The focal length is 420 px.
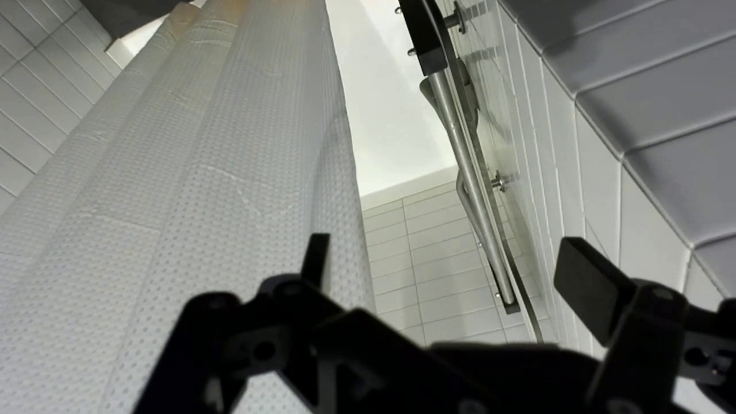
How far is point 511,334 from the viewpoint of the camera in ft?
4.142

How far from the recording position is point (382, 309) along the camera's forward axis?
5.005ft

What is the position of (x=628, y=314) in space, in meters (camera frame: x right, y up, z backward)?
(0.062, -0.025, -0.101)

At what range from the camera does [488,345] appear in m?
0.097

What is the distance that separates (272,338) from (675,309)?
0.105 metres

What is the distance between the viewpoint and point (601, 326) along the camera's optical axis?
5.22 inches

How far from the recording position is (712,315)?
4.51 inches

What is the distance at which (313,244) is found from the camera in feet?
0.478

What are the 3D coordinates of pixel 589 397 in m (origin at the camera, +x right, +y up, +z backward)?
(0.039, -0.033, -0.074)

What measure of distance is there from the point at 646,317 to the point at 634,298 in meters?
0.017

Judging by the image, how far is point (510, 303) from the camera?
3.845 ft

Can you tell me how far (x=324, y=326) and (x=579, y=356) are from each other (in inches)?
2.27

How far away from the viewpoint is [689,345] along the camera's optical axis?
11.3 cm

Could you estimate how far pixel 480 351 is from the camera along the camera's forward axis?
95 mm

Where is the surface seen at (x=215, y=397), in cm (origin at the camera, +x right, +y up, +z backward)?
(-2.9, -3.6, -8.1)
